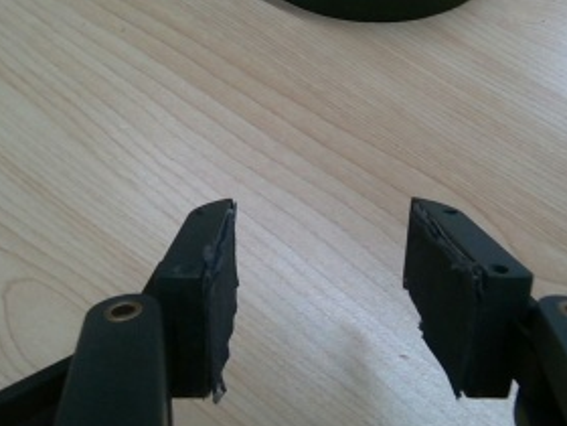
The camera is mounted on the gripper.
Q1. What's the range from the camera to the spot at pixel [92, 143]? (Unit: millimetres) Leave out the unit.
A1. 190

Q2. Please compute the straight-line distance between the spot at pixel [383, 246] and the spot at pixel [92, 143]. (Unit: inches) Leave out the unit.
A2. 5.1

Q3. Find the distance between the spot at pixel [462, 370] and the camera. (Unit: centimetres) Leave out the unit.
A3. 7.8

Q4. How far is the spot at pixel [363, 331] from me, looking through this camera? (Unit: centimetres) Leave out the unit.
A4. 14.9

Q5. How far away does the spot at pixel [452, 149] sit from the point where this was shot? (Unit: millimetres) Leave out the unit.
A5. 183

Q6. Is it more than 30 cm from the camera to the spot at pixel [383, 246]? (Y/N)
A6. N.

